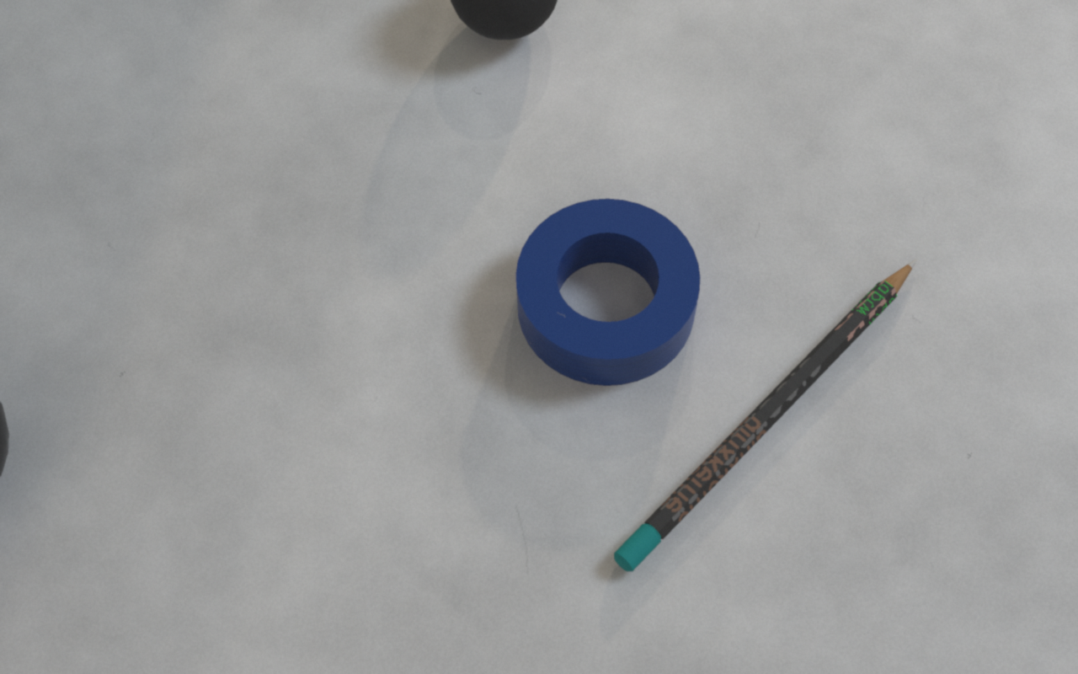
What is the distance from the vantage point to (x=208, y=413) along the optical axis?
0.423 metres

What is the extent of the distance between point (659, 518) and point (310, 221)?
15.6 cm

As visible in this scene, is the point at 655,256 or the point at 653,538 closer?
the point at 653,538

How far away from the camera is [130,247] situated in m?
0.451

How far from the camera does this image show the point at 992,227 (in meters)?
0.450

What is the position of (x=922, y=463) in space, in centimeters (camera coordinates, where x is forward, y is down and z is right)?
(41.2, 3.9, 11.7)

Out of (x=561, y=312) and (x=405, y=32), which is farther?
(x=405, y=32)

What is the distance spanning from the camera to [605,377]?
420mm

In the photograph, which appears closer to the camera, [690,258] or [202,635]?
[202,635]

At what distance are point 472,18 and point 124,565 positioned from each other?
0.215 metres

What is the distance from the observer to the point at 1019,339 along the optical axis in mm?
431

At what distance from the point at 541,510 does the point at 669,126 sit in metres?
0.148

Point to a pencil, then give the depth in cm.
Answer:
(758, 422), 41.1 cm

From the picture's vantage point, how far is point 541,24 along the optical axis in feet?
1.555

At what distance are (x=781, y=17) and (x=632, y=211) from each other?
0.369ft

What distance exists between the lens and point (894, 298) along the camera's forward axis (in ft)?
1.424

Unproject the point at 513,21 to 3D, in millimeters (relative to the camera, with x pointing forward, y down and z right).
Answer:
(464, -108, -9)

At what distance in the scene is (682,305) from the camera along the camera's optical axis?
417 millimetres
